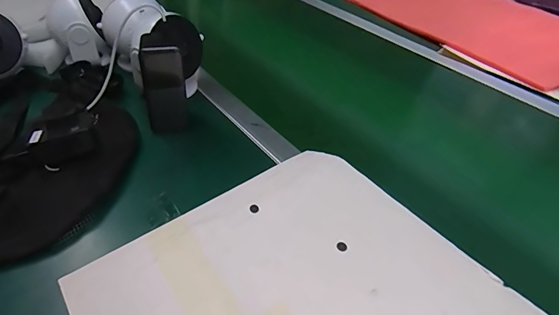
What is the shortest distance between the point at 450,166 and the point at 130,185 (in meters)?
1.023

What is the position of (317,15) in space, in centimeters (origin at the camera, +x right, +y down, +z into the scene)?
(17.2, -67.7, 175.3)

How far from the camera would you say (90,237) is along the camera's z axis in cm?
38.4

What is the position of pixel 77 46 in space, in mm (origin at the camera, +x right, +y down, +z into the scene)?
(-346, -190, 589)

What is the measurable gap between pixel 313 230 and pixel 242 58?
1.591m

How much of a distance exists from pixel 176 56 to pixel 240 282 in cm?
27.6

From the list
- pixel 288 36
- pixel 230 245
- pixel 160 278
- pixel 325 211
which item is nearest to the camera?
pixel 160 278

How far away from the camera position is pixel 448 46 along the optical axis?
0.786m

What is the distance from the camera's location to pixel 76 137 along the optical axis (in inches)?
17.43

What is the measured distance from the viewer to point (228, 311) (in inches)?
13.50

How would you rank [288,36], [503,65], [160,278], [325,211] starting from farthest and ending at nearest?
[288,36]
[503,65]
[325,211]
[160,278]

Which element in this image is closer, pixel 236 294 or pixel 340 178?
pixel 236 294

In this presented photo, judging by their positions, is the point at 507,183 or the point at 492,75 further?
the point at 507,183

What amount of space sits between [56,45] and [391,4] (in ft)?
2.582

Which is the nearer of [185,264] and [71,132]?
[185,264]

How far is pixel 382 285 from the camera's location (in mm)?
380

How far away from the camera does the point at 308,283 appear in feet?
1.218

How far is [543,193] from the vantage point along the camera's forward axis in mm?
1069

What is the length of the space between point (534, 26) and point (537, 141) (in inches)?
12.03

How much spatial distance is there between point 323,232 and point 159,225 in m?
0.178

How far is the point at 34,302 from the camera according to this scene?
324 millimetres

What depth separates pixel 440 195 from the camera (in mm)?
1214

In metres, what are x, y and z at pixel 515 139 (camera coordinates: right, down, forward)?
(0.631, -0.053, 1.084)
